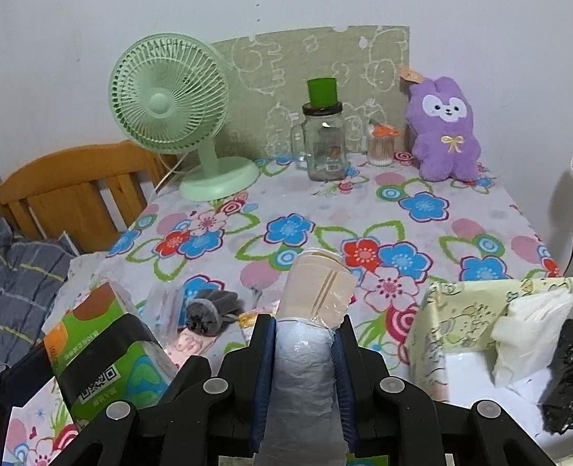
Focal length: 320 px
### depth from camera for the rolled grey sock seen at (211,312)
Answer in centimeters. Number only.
31.4

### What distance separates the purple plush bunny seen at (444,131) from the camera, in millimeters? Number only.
511

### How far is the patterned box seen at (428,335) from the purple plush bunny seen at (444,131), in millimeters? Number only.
452

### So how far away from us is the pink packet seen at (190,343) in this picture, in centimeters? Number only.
32.1

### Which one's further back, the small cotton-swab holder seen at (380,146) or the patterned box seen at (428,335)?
small cotton-swab holder

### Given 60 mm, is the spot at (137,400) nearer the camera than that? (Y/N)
N.

